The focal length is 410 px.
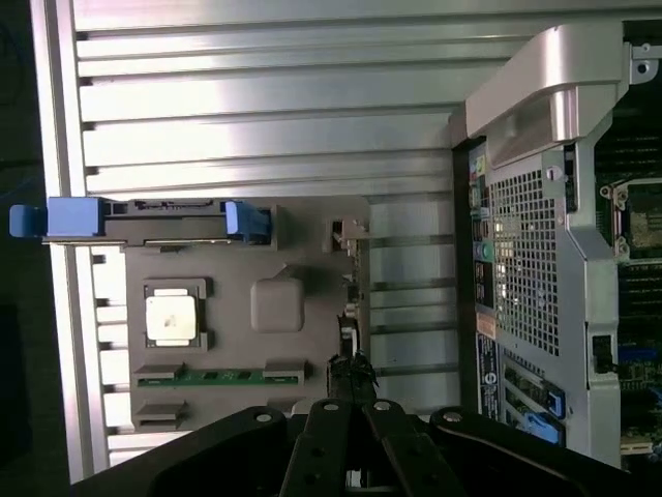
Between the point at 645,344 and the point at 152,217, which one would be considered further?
the point at 645,344

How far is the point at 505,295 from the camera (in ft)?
0.98

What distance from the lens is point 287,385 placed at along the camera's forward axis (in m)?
0.34

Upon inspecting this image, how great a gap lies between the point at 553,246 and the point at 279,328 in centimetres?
16.4

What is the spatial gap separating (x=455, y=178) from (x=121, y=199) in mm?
299

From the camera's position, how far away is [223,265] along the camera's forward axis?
36.2 cm

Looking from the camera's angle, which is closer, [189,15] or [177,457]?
[177,457]

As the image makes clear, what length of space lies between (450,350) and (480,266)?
86 mm

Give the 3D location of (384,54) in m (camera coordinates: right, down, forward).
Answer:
(0.049, -0.178, 0.363)

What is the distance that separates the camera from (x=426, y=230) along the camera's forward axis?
37.0 cm

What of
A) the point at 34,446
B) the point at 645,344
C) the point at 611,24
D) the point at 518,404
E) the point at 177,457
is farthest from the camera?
the point at 34,446

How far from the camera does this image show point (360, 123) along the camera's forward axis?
36.6 centimetres

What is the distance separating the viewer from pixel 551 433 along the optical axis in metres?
0.24

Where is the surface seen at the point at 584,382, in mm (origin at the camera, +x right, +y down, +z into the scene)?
(132, 67, 209)

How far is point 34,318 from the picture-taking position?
48.38 inches

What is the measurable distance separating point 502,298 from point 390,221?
11.8 cm

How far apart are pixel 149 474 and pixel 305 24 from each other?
1.237 feet

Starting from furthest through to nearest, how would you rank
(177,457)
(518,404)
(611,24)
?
(518,404) > (611,24) > (177,457)

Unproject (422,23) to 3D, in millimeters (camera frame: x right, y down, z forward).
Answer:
(83, -206, 362)

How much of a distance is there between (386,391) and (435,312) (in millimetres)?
87

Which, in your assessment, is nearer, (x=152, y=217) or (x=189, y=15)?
(x=152, y=217)

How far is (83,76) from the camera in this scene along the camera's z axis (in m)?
0.36

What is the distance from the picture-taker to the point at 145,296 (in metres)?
0.35
